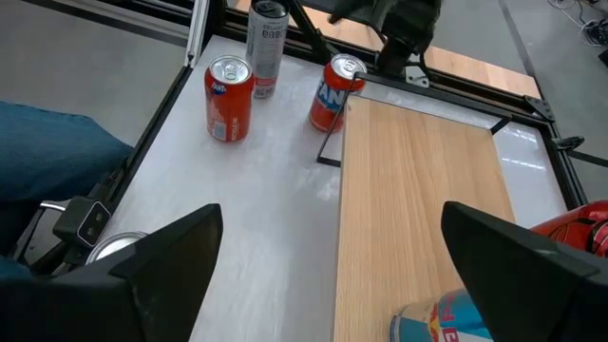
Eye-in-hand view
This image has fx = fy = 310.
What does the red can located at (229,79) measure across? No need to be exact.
approximately 6 cm
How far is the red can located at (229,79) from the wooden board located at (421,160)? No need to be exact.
approximately 25 cm
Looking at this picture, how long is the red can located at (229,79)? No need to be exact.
approximately 12 cm
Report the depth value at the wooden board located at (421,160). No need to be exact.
approximately 35 cm
